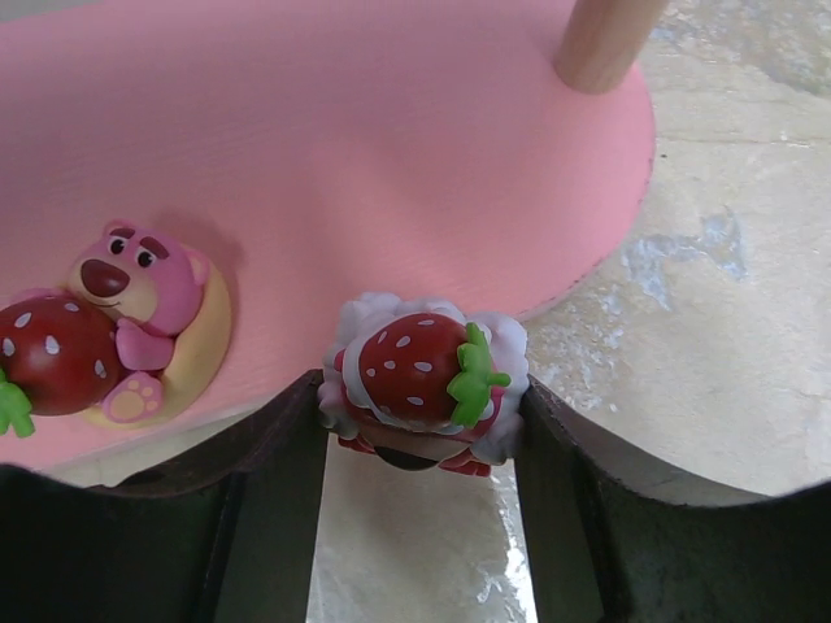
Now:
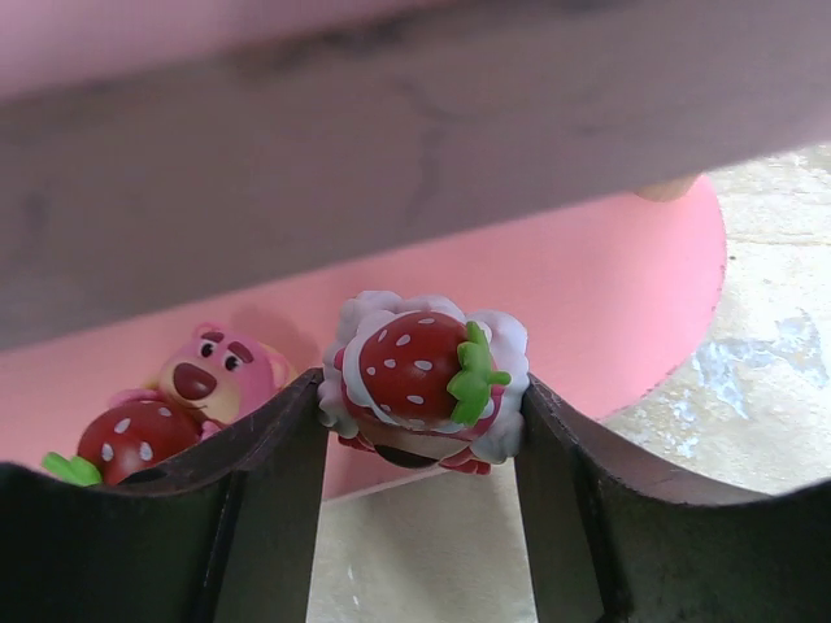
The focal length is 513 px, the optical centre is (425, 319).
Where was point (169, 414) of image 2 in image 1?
[76, 309]
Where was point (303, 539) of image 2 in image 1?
on the gripper
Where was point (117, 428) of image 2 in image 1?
[17, 323]
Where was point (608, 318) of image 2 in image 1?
[538, 212]
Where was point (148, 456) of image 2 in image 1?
[55, 350]
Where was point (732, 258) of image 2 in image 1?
[664, 157]
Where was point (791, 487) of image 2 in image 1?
[705, 371]
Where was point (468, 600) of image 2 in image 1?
[405, 487]
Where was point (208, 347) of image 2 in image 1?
[118, 243]
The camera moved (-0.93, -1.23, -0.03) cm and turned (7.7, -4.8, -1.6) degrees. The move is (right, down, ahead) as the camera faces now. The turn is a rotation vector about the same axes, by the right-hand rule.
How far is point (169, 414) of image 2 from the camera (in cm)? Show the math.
In image 1: (76, 309)
Lens distortion: small
Corrected for the turn = (76, 309) rotated by (-7.7, 4.8, 1.6) degrees = (134, 368)
Disparity in y = 368 - 414 = -46 px
Pixels from centre = 368 - 319 = 49 px
Depth = (focal length · move down - pixels from centre · move ahead) / disparity = (513 · (-1.23) - 49 · (-0.03)) / (-46) = (-630.99 - (-1.47)) / (-46) = -629.52 / (-46) = 13.7 cm
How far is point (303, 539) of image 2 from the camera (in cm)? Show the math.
In image 1: it moves with the camera, so can't triangulate
Estimated depth ≈ 11.0 cm
